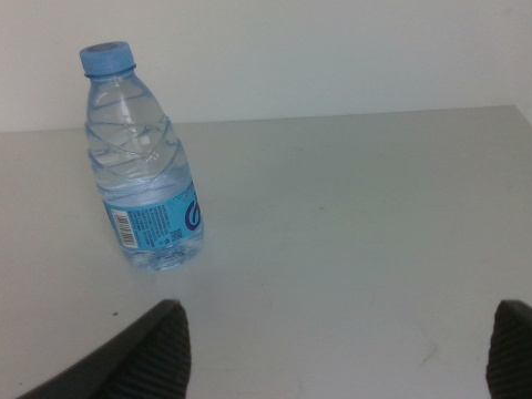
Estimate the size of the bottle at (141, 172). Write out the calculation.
Physical span ~ 16.5 cm
Endpoints: (106, 43), (168, 267)
Apparent span = sqrt((168 - 106)**2 + (267 - 43)**2) = 232 px
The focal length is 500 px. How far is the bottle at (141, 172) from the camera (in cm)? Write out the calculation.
Distance from the camera = focal length * physical span / apparent span = 500 * 16.5 / 232 = 35.6 cm
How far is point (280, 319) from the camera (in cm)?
33.1
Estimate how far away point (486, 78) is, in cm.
61.0
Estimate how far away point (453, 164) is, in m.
0.510
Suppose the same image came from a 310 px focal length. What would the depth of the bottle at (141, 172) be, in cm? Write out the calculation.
Distance from the camera = focal length * physical span / apparent span = 310 * 16.5 / 232 = 22.0 cm
